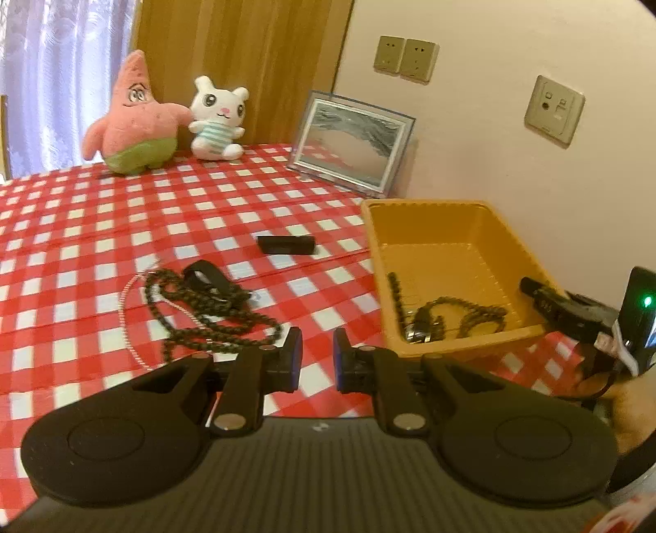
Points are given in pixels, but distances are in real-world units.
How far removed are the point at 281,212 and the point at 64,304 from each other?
0.335 m

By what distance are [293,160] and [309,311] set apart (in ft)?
1.198

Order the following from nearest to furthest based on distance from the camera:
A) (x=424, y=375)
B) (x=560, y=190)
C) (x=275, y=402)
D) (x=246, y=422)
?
(x=246, y=422)
(x=424, y=375)
(x=275, y=402)
(x=560, y=190)

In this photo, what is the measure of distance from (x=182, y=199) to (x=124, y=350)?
28.7cm

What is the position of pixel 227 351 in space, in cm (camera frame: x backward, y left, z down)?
(-25.4, 8.2, 8.1)

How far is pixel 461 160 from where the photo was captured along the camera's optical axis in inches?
18.62

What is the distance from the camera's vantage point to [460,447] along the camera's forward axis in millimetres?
48

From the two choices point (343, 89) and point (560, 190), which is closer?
point (560, 190)

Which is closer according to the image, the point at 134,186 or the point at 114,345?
the point at 114,345

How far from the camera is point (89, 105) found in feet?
3.109

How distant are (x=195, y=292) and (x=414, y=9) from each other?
2.122 feet

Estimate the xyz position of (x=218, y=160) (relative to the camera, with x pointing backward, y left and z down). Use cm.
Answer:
(-58.9, 21.2, -20.5)

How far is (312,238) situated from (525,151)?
1.143 ft

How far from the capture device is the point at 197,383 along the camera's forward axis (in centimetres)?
7.6

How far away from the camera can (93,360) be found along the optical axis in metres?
0.206

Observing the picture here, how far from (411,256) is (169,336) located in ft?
1.045

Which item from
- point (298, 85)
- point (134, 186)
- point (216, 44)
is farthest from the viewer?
point (298, 85)

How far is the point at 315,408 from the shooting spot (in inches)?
8.93

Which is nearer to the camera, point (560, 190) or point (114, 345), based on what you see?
point (114, 345)

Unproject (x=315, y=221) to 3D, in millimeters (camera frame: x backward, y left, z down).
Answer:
(-465, 8, -58)

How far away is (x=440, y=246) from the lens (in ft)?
1.399

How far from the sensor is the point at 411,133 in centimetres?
50.3

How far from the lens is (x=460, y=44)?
0.399 m
